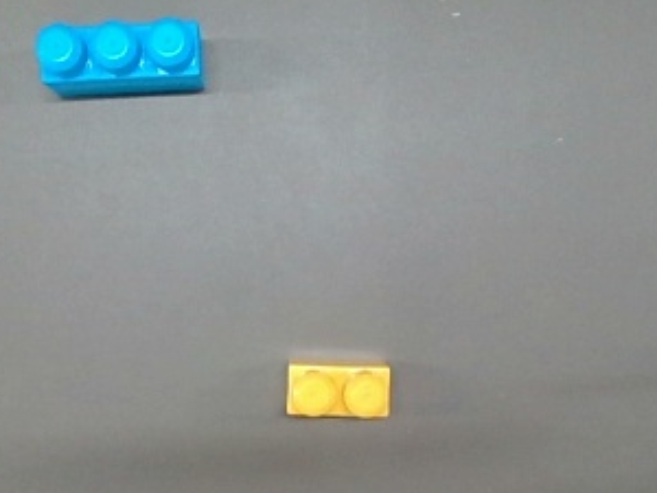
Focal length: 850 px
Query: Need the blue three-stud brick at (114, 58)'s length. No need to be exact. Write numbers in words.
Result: nine centimetres
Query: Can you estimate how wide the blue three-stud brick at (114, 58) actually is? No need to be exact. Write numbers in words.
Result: four centimetres
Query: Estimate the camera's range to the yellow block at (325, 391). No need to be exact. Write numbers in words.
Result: fifty-one centimetres
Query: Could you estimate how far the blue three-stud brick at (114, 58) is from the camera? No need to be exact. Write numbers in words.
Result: forty-nine centimetres
